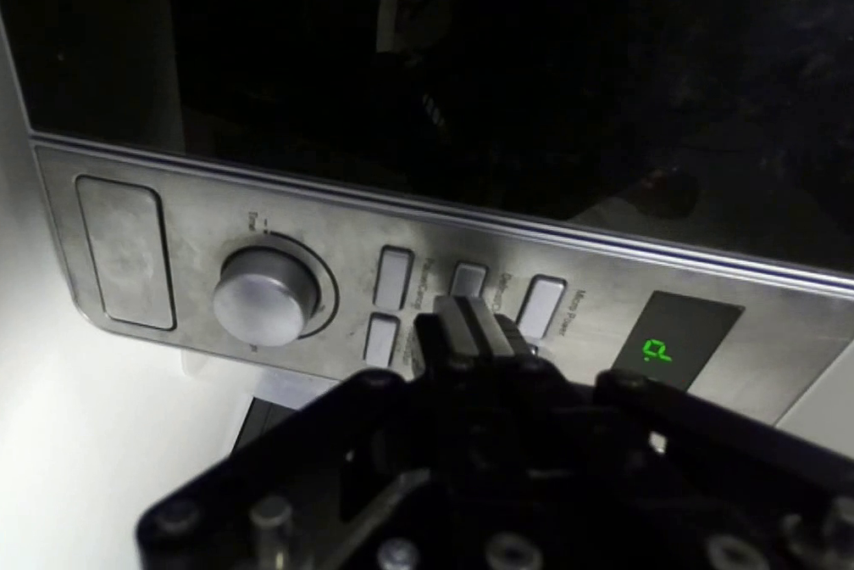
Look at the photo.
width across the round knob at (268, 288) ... 1.1 inches
